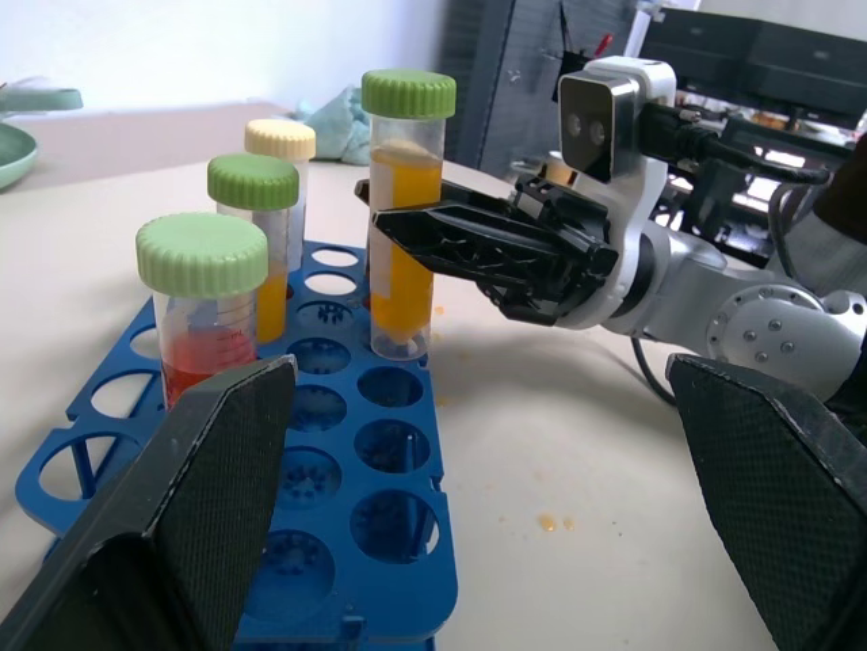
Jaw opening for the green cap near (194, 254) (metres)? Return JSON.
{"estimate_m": 0.034}
